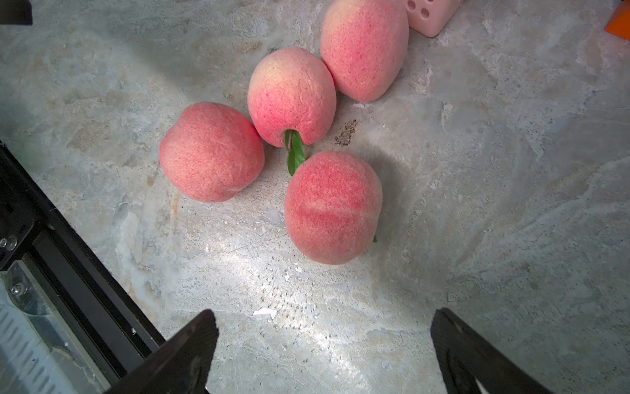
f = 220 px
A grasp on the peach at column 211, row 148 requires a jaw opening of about 3 inches.
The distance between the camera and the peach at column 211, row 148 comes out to 6 inches.
